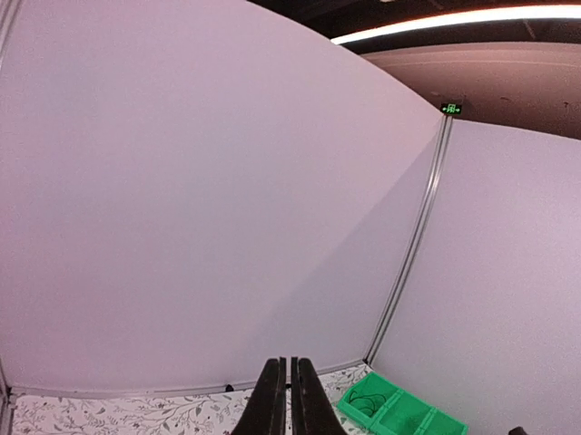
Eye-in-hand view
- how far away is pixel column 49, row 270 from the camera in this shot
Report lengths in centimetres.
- ~47.9 centimetres
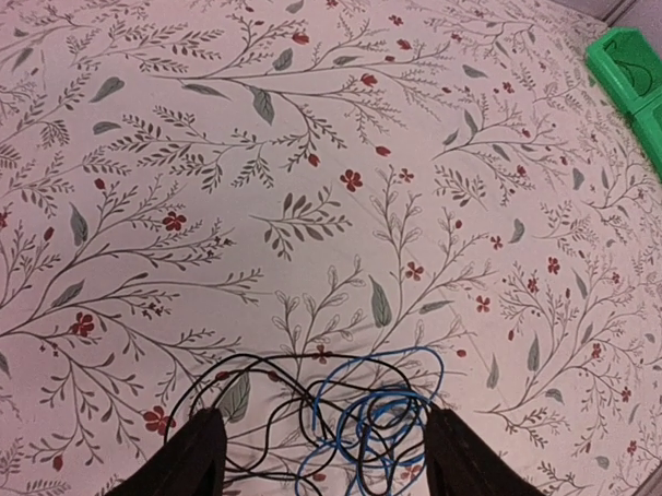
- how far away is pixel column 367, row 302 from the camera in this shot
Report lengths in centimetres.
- ~24.3 centimetres
